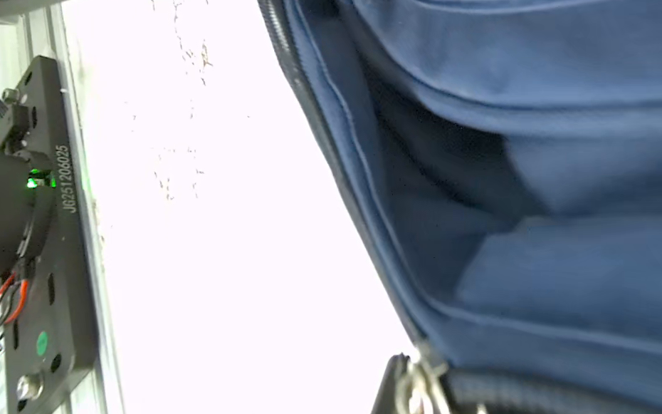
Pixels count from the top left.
Seen from the camera, pixel (208, 21) lies at a depth of 0.240 meters.
From where the picture was taken, the zipper slider near (433, 412) is about 0.081 meters away.
The camera sees pixel (23, 408) at a depth of 0.298 meters.
